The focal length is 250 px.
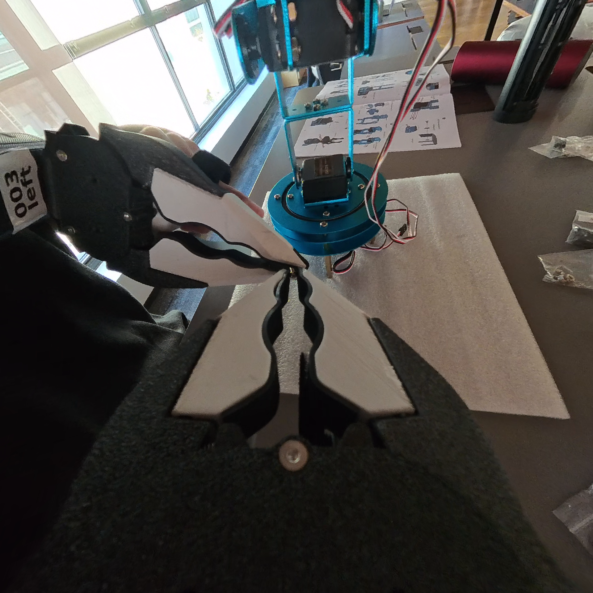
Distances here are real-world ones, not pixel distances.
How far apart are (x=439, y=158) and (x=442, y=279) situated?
0.243 metres

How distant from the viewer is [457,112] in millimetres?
455

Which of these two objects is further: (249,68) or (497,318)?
(497,318)

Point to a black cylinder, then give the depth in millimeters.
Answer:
(539, 64), 349 millimeters

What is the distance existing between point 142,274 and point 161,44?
306.1 centimetres

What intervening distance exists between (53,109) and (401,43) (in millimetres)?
2666

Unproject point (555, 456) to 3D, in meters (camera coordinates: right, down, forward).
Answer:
(0.169, 0.104, 0.162)

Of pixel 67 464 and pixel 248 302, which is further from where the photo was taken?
pixel 67 464

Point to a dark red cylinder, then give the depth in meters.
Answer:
[500,60], 0.462 meters

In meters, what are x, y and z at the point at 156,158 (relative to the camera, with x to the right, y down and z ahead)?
(-0.077, -0.075, 0.136)

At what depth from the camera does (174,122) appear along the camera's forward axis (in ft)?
7.718

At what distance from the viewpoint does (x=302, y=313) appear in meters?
0.258

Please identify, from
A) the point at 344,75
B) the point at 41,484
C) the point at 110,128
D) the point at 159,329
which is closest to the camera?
the point at 110,128

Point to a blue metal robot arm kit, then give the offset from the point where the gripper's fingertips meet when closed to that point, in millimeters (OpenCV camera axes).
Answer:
[327,208], offset (30, -68, 84)

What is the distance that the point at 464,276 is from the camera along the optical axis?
0.250 meters

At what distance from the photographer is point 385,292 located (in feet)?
0.837

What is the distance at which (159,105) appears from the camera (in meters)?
2.168

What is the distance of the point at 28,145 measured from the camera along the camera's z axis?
5.33 inches

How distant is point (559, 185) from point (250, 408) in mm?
441

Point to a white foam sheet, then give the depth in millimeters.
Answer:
[433,288], 248 millimeters

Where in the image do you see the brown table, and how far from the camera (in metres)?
[513, 199], 0.305 metres

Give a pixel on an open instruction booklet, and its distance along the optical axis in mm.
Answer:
(385, 118), 486 mm

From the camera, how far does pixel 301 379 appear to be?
0.216 m
